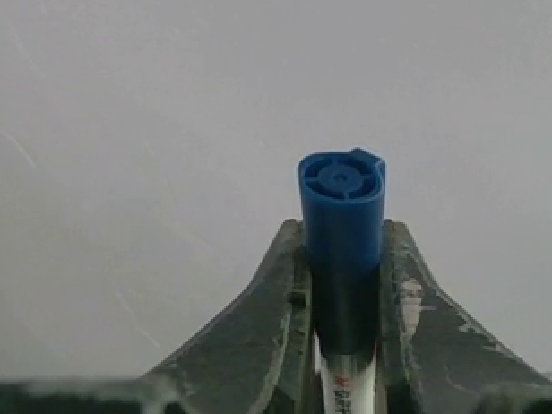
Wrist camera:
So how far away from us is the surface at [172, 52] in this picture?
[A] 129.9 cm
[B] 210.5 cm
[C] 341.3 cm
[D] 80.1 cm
D
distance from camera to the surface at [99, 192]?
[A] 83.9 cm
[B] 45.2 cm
A
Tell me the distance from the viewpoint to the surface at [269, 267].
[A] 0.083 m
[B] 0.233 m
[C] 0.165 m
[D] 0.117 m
D
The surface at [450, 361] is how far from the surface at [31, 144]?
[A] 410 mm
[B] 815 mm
B
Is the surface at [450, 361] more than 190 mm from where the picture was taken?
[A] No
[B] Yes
A
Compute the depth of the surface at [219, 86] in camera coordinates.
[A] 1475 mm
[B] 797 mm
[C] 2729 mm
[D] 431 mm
B
